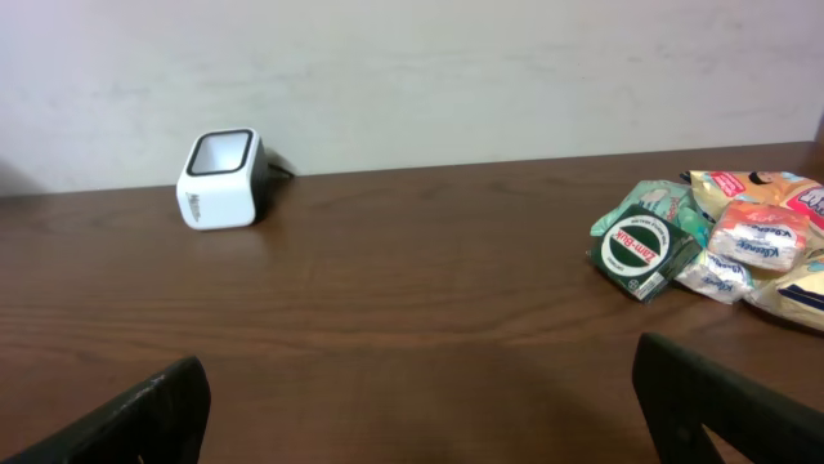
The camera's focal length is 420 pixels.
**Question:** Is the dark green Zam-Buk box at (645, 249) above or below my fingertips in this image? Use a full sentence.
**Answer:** The dark green Zam-Buk box at (645, 249) appears above the fingertips in the image.

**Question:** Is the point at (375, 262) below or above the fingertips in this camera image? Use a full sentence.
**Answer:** In the camera image, the point at (375, 262) is above the fingertips.

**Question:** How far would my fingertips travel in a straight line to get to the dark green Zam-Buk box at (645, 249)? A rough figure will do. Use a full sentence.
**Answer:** The straight-line distance between the gripper tips and the dark green Zam-Buk box is 31 cm.

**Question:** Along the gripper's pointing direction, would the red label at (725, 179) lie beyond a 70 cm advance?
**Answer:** no

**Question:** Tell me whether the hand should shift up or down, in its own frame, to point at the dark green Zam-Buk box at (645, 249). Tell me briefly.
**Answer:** You'd move down.

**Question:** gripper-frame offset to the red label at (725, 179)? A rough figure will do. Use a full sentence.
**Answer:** It's 29 cm to the right, 4 cm down and 29 cm forward.

